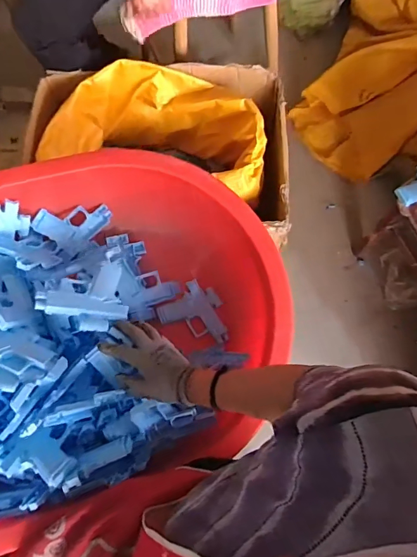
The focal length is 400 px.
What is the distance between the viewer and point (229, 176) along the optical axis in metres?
0.926

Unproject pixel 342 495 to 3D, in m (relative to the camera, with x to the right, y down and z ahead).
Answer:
(0.076, 0.123, 0.231)

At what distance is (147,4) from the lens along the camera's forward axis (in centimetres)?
84.3

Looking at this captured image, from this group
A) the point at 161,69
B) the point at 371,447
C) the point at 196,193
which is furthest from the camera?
the point at 161,69

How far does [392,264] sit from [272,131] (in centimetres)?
49.2

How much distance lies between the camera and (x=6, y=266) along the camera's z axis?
75.5 centimetres

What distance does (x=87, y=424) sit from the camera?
638mm

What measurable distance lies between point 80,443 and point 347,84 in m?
1.423

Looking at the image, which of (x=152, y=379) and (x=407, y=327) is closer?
(x=152, y=379)

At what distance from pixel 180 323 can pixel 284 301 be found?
0.236 m

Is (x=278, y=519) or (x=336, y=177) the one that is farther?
(x=336, y=177)

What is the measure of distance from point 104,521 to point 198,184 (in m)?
0.542

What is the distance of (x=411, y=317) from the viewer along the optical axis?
109.6cm

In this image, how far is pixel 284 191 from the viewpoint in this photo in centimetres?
89.8

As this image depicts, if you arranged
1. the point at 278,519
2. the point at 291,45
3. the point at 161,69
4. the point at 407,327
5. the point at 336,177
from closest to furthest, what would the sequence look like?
1. the point at 278,519
2. the point at 161,69
3. the point at 407,327
4. the point at 336,177
5. the point at 291,45

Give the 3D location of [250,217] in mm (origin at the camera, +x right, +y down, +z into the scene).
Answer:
(74, -108, 711)

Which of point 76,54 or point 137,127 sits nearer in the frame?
point 76,54

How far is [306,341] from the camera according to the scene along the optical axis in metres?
1.215

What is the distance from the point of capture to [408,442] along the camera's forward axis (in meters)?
0.221

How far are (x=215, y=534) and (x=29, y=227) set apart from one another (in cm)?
68.0

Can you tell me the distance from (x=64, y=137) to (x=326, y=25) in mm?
999

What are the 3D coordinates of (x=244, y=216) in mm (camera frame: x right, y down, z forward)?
(63, -110, 712)

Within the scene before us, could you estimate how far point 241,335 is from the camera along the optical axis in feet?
2.548
